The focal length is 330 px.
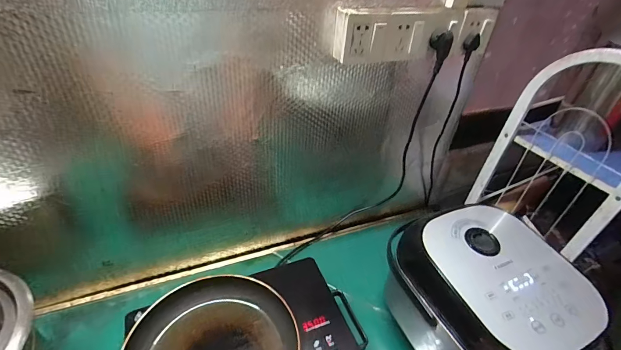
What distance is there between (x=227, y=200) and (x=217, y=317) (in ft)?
0.812

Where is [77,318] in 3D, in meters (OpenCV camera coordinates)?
(-0.487, 0.300, 0.713)

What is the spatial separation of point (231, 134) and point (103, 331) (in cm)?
47.0

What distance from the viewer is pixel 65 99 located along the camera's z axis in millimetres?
518

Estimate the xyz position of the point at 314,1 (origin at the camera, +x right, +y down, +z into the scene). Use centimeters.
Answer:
(0.7, -29.5, 56.8)

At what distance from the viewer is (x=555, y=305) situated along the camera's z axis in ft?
1.732

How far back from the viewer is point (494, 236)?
62.7 cm

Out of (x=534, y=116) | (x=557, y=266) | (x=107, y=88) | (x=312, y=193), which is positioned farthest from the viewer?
(x=534, y=116)

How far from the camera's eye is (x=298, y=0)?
556mm

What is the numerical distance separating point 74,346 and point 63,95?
476 millimetres

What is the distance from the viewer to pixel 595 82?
0.783m

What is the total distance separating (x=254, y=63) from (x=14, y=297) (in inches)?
20.15

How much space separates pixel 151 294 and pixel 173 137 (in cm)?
39.3

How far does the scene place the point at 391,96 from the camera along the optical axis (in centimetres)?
75.3

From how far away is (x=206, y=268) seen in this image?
2.774 ft

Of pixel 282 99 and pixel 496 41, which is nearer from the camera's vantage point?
pixel 282 99

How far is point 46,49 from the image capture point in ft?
1.538

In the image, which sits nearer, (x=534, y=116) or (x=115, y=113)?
(x=115, y=113)

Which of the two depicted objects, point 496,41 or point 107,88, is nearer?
point 107,88

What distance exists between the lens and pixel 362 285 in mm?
825

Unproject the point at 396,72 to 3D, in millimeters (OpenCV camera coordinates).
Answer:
(188, -225, 725)

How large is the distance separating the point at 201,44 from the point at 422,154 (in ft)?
2.160

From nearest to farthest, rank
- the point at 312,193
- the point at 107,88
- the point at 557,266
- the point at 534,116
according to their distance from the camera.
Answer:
the point at 107,88, the point at 557,266, the point at 312,193, the point at 534,116
